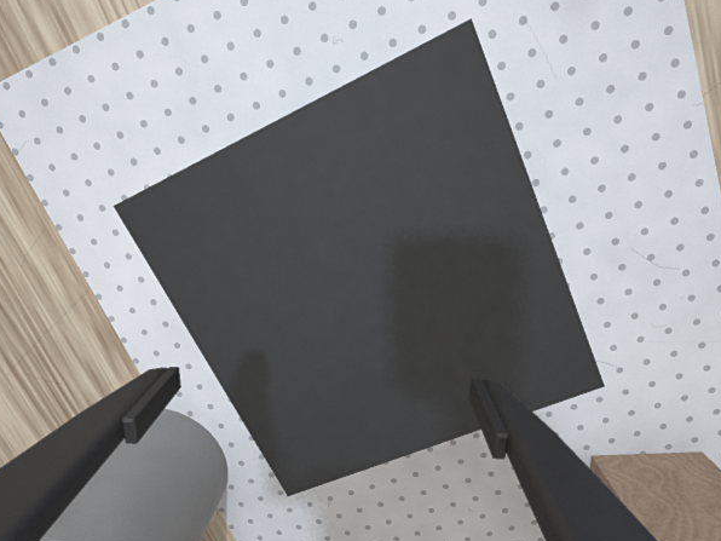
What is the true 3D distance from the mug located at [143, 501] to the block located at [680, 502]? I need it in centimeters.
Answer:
~26.9 centimeters
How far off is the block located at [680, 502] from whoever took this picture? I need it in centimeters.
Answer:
~22.0 centimeters
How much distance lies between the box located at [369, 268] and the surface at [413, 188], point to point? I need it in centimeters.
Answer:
~3.1 centimeters
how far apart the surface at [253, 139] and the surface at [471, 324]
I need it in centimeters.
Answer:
~9.7 centimeters
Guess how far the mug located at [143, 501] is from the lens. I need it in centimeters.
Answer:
~20.7 centimeters
